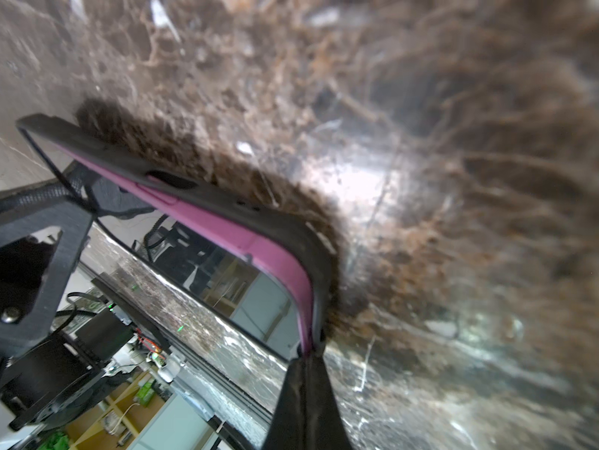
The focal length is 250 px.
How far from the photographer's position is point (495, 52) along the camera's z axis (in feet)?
0.098

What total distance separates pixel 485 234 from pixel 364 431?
5.17 inches

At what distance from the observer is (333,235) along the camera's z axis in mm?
63

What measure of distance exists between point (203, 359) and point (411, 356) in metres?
0.294

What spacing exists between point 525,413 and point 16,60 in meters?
0.220

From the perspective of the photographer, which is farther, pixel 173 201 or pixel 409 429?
pixel 409 429

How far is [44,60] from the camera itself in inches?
3.96

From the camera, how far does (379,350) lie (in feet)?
0.263

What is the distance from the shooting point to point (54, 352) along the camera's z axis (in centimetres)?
35.2

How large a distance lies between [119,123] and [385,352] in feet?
0.392

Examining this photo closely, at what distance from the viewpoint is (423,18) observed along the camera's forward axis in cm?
3.2

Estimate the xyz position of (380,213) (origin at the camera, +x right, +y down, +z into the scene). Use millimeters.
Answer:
(17, -2, 52)

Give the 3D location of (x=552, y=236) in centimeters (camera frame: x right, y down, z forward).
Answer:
(3.8, 0.2, 3.7)

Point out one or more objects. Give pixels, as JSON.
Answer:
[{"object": "pink phone", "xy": [220, 228]}, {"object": "black phone case", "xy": [271, 220]}]

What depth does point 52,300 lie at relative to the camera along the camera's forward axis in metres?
0.141

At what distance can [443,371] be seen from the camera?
6.8cm

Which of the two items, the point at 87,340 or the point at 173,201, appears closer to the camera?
the point at 173,201
